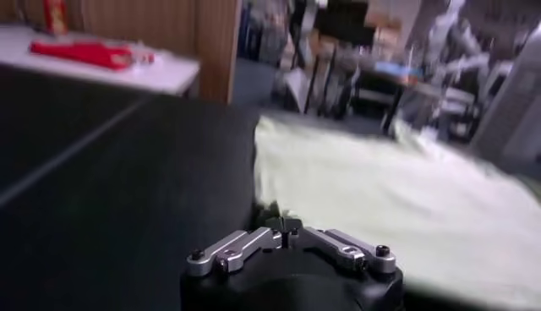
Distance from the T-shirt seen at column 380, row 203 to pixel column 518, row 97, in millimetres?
From pixel column 518, row 97 to the T-shirt seen at column 380, row 203 it is 1382 mm.
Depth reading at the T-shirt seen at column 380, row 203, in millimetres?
Measured from the camera, the T-shirt seen at column 380, row 203 is 405 mm away.
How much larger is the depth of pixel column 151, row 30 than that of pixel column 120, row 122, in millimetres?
Compared with pixel column 120, row 122, pixel column 151, row 30 is farther from the lens by 833 mm.
